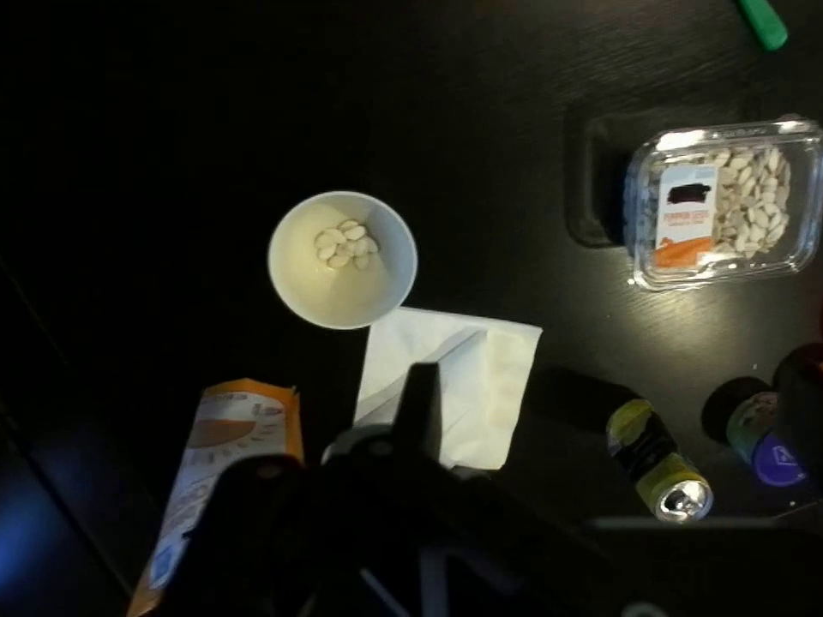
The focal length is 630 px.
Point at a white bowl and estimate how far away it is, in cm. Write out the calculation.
Location: (345, 296)
Edge pixels: (279, 298), (403, 221)
Apparent size = √((403 − 279)² + (298 − 221)²) = 146 px
Real size ≈ 11.7 cm
Distance from the camera = focal length × real size ÷ apparent size = 630 × 11.7 ÷ 146 = 50.5 cm
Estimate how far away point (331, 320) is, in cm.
52.1
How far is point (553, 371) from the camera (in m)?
0.652
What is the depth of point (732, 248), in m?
0.587
